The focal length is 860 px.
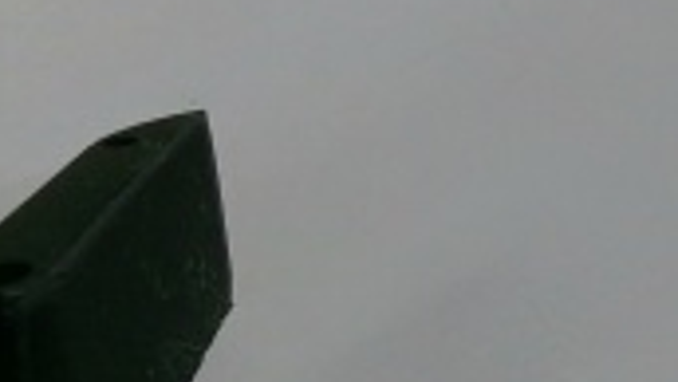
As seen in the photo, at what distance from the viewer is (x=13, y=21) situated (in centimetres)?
33.9

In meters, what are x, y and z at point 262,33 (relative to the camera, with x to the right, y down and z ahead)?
(-0.026, -0.058, 0.331)

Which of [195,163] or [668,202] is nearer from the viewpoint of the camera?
[195,163]

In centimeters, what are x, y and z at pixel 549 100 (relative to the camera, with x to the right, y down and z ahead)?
(7.7, -3.3, 30.5)

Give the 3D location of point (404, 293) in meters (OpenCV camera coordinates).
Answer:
(0.020, 0.031, 0.258)

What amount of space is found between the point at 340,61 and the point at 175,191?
0.762 ft

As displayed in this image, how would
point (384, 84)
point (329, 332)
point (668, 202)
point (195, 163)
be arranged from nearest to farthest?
point (195, 163) < point (329, 332) < point (668, 202) < point (384, 84)

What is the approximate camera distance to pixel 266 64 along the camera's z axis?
0.32 m

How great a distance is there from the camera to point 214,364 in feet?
0.81

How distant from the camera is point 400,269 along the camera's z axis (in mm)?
262

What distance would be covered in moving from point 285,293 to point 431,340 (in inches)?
1.80

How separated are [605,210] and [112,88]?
0.17 m

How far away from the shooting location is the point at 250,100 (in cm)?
31.0

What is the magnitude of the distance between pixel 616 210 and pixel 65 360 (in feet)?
0.75

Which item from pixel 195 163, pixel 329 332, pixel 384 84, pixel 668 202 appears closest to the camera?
pixel 195 163

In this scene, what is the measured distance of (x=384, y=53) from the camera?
1.061 ft

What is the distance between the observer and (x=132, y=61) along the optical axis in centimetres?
32.4

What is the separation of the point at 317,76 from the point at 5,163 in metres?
0.10

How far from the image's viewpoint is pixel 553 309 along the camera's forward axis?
25.1cm

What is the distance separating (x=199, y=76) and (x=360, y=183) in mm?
75

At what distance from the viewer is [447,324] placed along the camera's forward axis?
0.25 meters

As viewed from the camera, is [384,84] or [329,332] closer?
[329,332]
